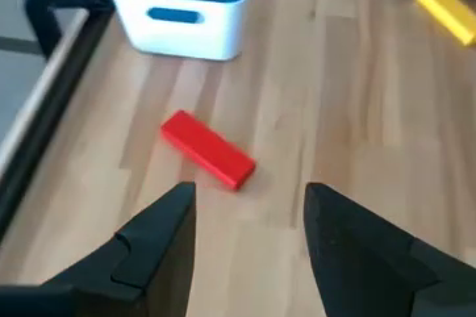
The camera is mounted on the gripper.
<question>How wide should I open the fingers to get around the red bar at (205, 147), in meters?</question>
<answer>I'd estimate 0.031 m.</answer>
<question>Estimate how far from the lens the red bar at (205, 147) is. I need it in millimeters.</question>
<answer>Maybe 376 mm.</answer>
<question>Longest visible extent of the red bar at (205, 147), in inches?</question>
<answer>It comes to about 3.6 in.</answer>
